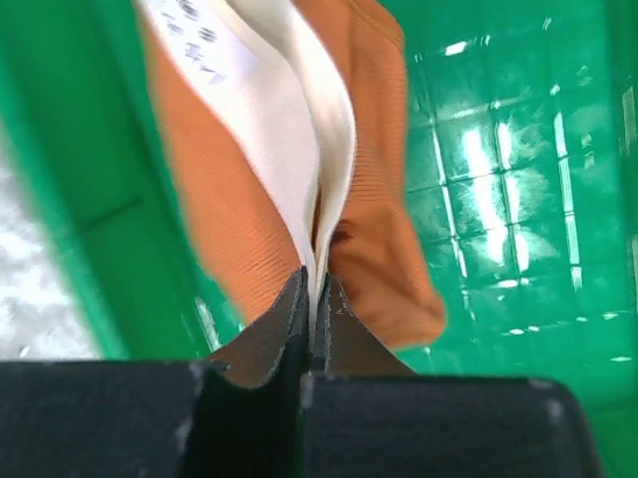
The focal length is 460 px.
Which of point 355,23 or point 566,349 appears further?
point 566,349

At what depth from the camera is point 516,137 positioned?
193 millimetres

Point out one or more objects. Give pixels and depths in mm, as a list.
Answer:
- cream waistband [297, 143]: 143 mm
- rust-orange underwear [373, 143]: 171 mm

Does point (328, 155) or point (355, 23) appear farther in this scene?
point (355, 23)

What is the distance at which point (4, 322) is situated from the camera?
0.819ft

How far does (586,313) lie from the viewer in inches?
8.50

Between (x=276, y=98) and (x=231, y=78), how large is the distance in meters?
0.017

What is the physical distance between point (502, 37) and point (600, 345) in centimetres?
15.6

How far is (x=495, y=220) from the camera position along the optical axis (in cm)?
20.5

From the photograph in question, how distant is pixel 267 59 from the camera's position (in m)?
0.144

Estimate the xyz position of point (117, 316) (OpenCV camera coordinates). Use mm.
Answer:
(-76, 30, 176)

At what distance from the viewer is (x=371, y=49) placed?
16.8 centimetres

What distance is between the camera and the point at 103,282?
0.173 meters

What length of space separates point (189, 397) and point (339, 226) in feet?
0.419

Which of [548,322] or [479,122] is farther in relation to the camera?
[548,322]

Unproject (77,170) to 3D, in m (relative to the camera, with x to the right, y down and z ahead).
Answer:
(-0.089, -0.025, 0.170)

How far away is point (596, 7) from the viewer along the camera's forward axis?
0.173 metres

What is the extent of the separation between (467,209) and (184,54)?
0.438ft
